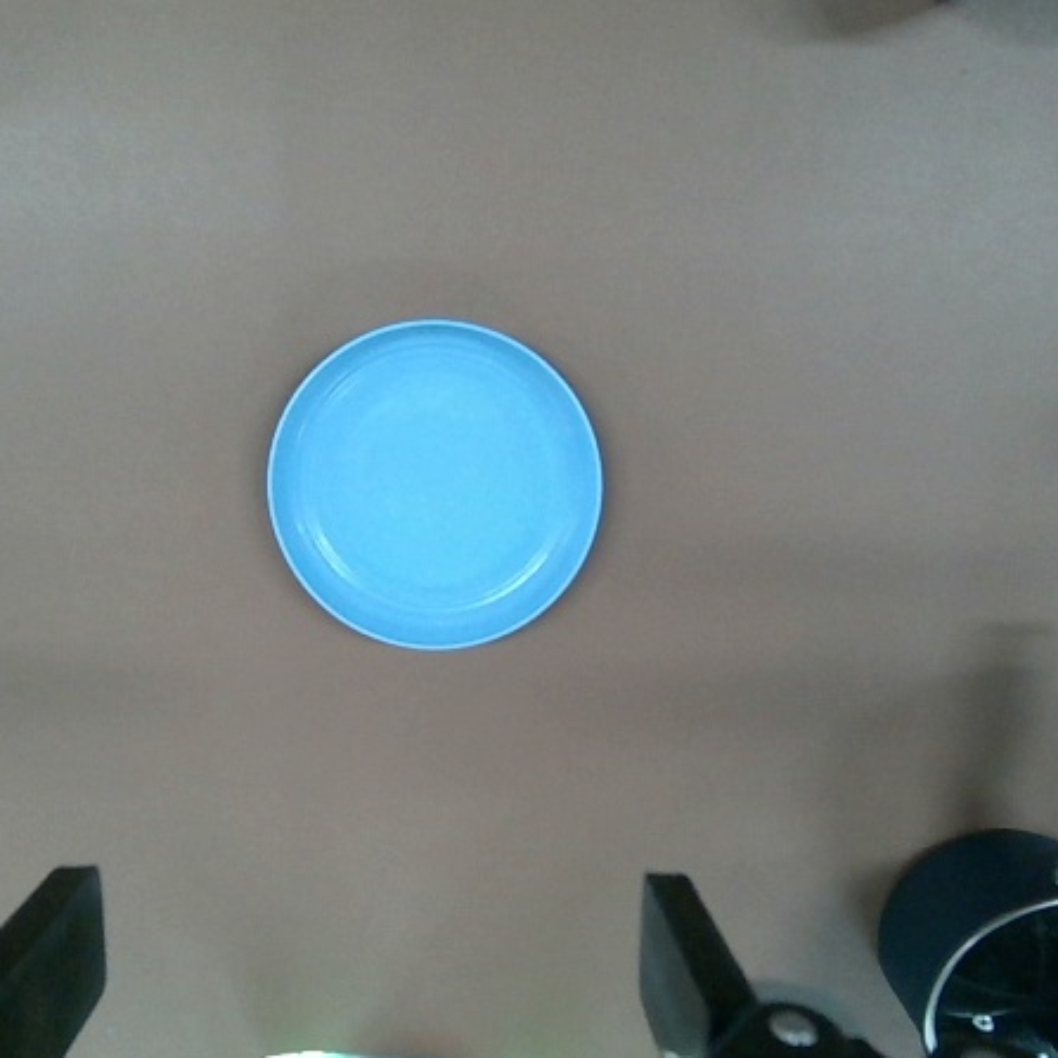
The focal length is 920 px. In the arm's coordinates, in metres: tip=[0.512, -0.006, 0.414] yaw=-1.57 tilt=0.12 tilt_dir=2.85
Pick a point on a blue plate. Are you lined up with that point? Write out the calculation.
Blue plate: pixel (436, 481)
Where the gripper would land: (440, 504)
Error right in the picture ≈ -0.003 m
Error up in the picture ≈ 0.014 m
Picture right, in the arm's axes = (cos(yaw), sin(yaw)) = (cos(-1.57), sin(-1.57)) = (0.001, -1.000)
Picture up, in the arm's axes = (-sin(yaw), cos(yaw)) = (1.000, 0.001)
Move = error right × picture right + error up × picture up = -0.003 × (0.001, -1.000) + 0.014 × (1.000, 0.001) = (0.014, 0.003) m
Target = tip + move = (0.512, -0.006) + (0.014, 0.003) = (0.526, -0.003) m
Length of the move = √(0.014² + 0.003²) = 0.014 m
Lined up (within 0.02 m)? 0.014 < 0.02, so yes
